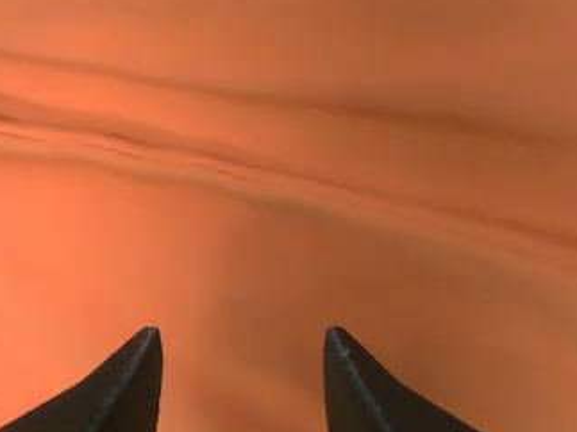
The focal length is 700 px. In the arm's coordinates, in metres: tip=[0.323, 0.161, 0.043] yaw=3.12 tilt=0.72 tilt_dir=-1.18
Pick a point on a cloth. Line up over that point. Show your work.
Cloth: pixel (454, 90)
Going straight down, the gripper lands at: (284, 303)
Error right in the image ≈ 0.038 m
Error up in the image ≈ 0.053 m
Image right, in the arm's axes = (cos(yaw), sin(yaw)) = (cos(3.12), sin(3.12)) = (-1.000, 0.022)
Image up, in the arm's axes = (-sin(yaw), cos(yaw)) = (-0.022, -1.000)
Move = error right · image right + error up · image up = 0.038 · (-1.000, 0.022) + 0.053 · (-0.022, -1.000) = (-0.039, -0.052) m
New position = tip + move = (0.323, 0.161) + (-0.039, -0.052) = (0.284, 0.109) m
Length of the move = √((-0.039)² + (-0.052)²) = 0.065 m
Lined up already (within 0.02 m)? 0.065 ≥ 0.02, so no
